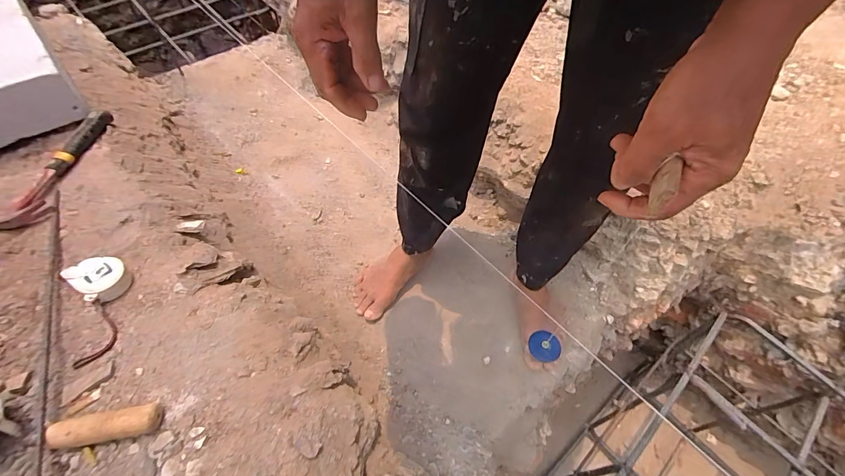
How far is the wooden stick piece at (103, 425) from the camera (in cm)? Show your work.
Endpoints: (44, 436), (163, 415)
Actual size ~ 14.2 cm
Size in the image = sqrt((163 - 44)**2 + (436 - 415)**2) = 121 px
Focal length ~ 400 px
Distance from the camera = focal length * actual size / size in the image = 400 * 14.2 / 121 = 46.9 cm
